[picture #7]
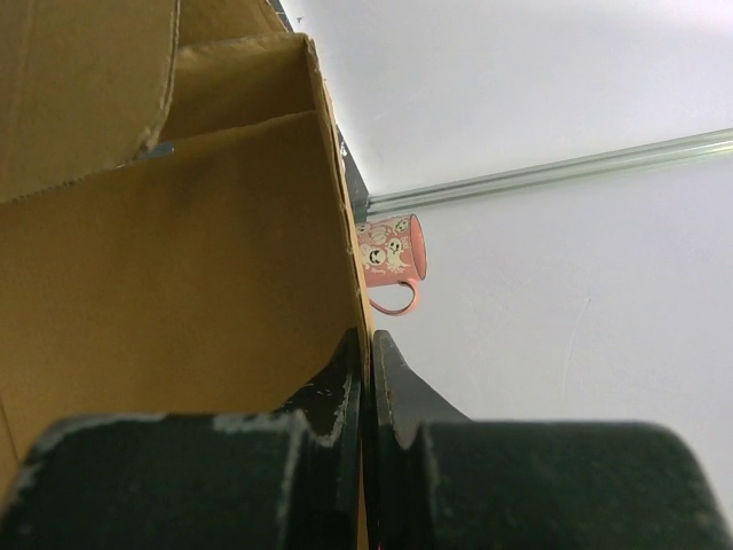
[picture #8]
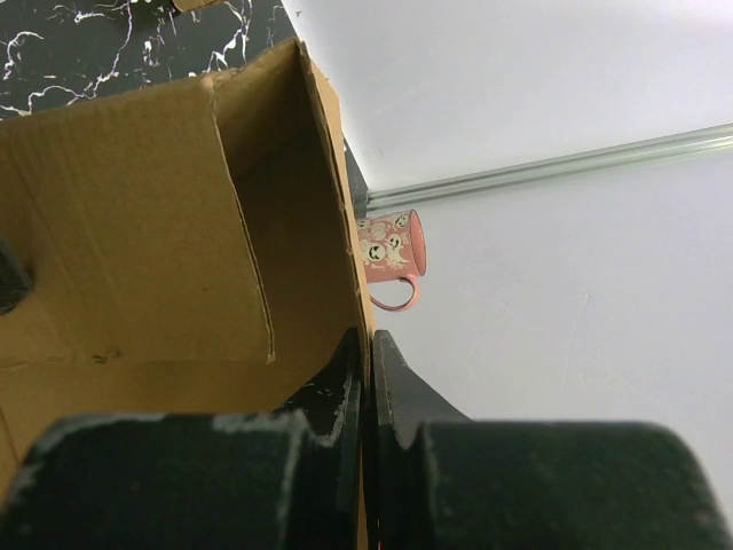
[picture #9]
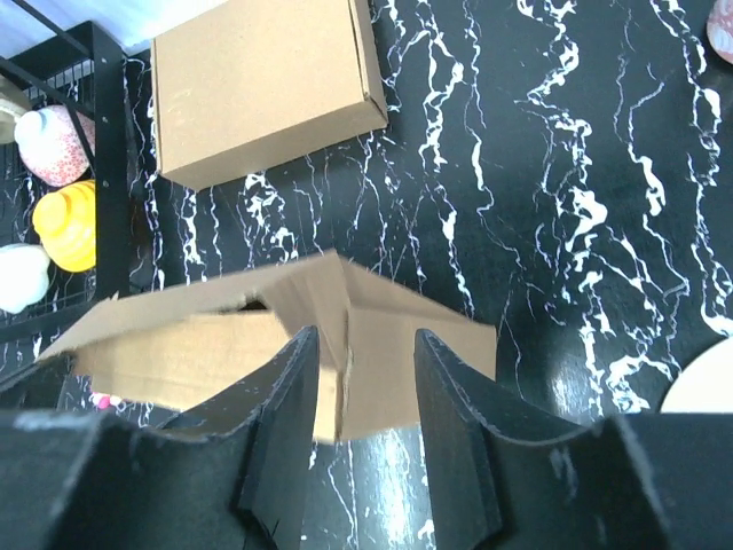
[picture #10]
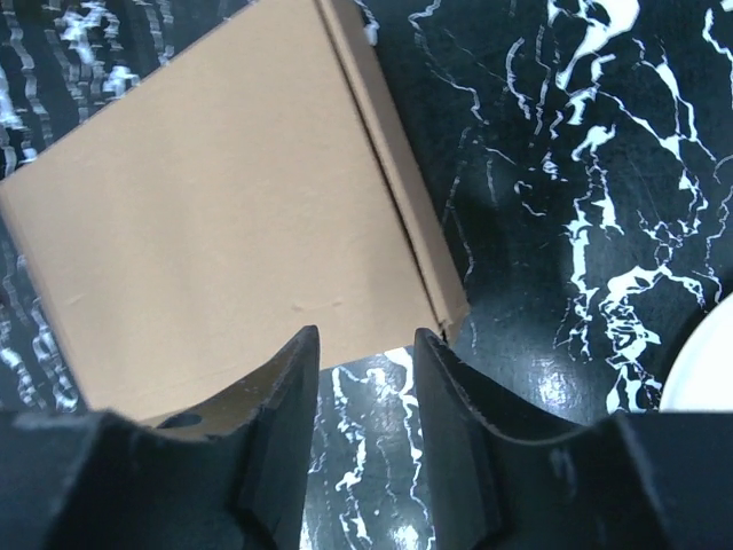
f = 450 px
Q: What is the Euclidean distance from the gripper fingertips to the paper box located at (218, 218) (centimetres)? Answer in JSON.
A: {"result_cm": 13.5}
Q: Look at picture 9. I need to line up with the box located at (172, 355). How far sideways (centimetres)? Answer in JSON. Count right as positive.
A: {"right_cm": -13.3}
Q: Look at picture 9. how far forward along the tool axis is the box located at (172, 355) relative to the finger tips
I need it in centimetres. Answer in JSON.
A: {"result_cm": 7.5}
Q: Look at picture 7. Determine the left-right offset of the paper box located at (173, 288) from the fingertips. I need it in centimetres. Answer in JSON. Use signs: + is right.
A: {"right_cm": -7.4}
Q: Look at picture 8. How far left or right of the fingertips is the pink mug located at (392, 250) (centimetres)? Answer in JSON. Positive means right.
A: {"right_cm": 2.9}
